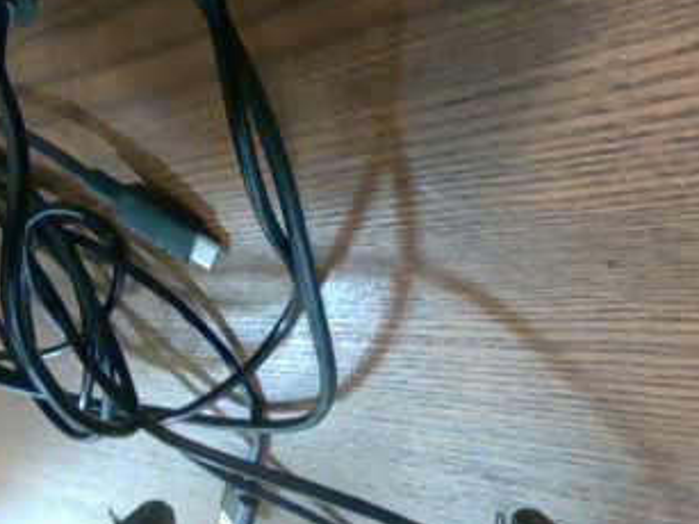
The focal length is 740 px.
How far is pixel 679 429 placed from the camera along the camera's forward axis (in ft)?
0.46

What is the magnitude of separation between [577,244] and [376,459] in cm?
9.8

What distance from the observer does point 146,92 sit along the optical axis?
18.1 cm

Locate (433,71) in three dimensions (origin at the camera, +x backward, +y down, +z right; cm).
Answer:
(-13.2, -3.4, 1.5)

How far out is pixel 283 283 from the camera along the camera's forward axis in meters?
0.19

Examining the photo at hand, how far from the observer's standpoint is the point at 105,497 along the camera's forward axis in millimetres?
359

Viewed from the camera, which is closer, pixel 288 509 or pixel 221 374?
pixel 221 374

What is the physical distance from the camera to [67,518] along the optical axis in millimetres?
419

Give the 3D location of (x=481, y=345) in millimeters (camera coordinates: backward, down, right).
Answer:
(-160, 18, 29)

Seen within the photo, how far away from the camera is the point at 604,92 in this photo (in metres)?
0.12

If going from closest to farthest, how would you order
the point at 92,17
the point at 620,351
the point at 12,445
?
the point at 620,351
the point at 92,17
the point at 12,445

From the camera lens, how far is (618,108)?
4.58 inches

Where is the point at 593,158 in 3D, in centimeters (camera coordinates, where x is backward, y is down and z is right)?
(-12.3, -1.7, 4.1)

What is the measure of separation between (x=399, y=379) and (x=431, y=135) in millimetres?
68

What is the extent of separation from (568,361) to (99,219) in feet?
0.47

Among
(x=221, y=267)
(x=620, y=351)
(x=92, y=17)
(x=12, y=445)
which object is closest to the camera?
(x=620, y=351)

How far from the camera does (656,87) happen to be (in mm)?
111

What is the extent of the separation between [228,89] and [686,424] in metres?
0.11

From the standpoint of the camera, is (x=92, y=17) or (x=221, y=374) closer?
(x=92, y=17)

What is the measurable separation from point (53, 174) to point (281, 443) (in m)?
0.11

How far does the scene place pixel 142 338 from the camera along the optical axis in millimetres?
250

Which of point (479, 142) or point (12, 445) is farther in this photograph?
point (12, 445)

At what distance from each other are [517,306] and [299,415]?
9.1 centimetres
